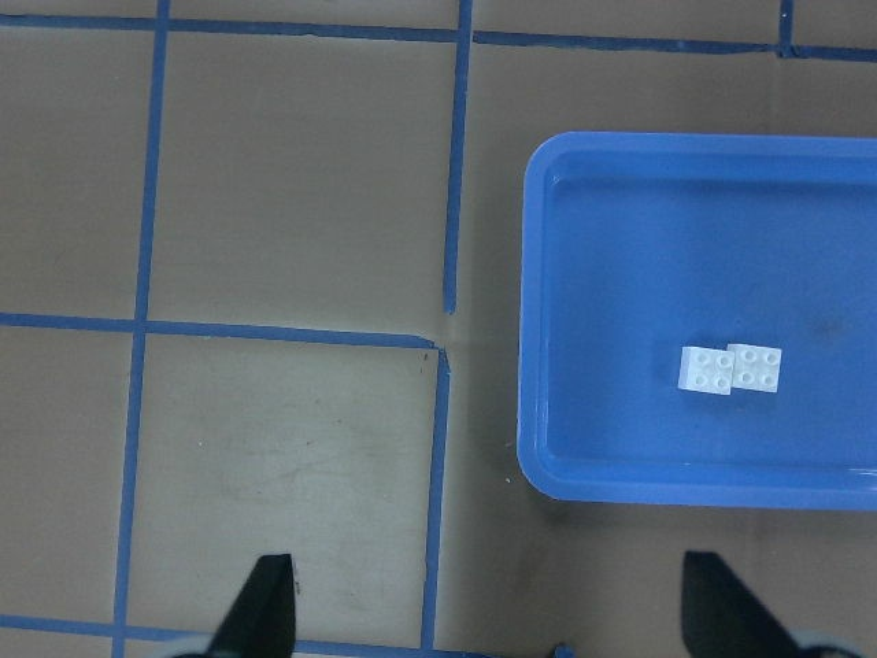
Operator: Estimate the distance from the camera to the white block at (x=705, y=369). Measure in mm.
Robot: 466 mm.
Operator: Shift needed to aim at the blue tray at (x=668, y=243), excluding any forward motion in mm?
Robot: 158 mm right, 87 mm up.
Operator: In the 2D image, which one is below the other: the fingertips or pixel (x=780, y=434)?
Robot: The fingertips.
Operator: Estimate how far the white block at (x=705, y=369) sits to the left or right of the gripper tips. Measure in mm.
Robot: 178 mm right.
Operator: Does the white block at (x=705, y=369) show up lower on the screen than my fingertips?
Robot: No.
